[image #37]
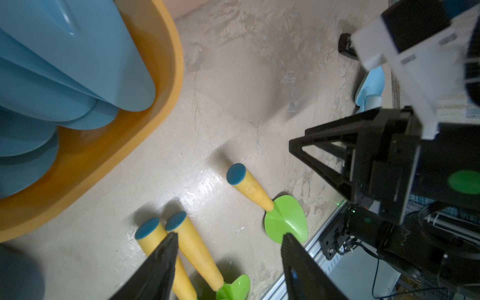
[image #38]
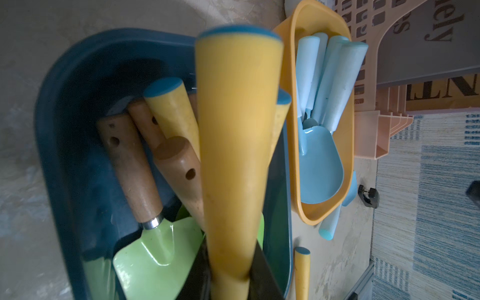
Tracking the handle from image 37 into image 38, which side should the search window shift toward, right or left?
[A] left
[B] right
[A] left
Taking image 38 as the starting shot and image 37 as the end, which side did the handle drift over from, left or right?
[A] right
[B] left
[B] left
